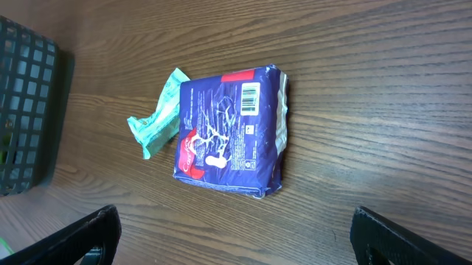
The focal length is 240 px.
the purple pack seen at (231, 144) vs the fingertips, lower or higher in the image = Higher.
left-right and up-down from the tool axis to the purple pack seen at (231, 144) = Left by 0.3 cm and down by 4.2 cm.
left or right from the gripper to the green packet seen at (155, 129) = Left.
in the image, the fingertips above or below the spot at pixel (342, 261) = Above.
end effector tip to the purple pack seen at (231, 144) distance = 15.0 cm.
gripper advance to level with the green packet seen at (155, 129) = 23.7 cm.
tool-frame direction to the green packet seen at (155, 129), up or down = Down.
